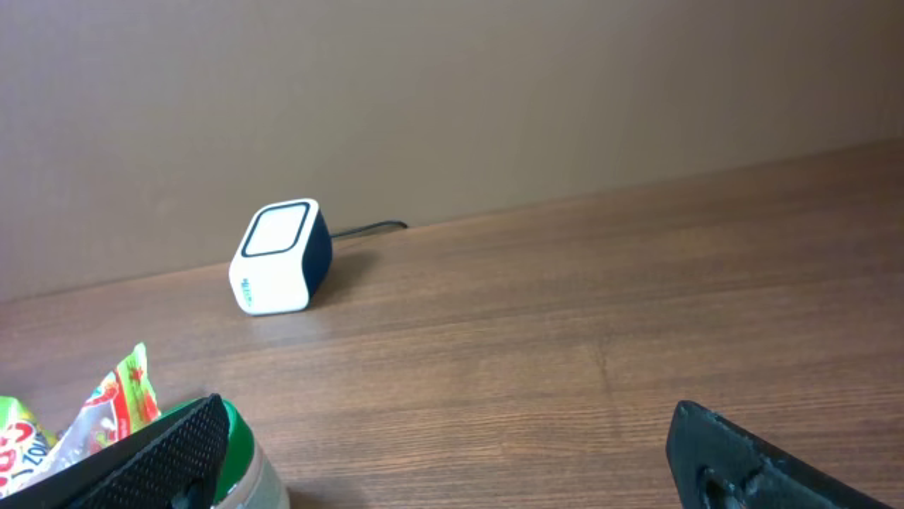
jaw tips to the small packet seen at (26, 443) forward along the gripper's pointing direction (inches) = 7
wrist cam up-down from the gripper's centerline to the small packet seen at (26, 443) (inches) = 7 down
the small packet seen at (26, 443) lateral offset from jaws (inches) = 12 left
